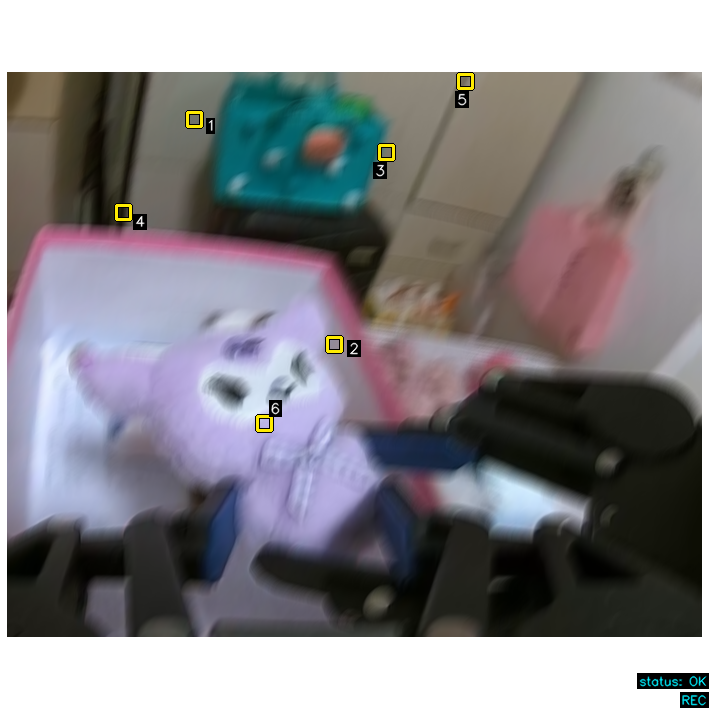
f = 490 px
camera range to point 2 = 32.9 cm
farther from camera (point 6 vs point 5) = point 5
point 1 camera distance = 87.4 cm
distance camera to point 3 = 108.0 cm
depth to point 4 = 77.7 cm
